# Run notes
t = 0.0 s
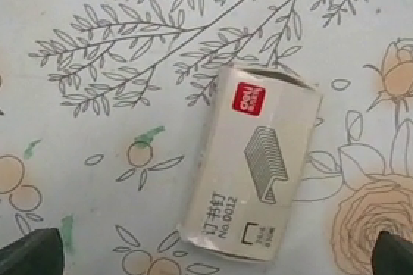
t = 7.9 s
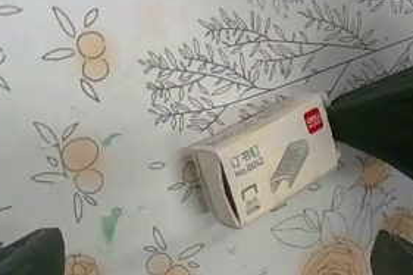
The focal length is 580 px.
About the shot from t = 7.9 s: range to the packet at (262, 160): 21 cm
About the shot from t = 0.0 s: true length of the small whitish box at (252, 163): 6 cm
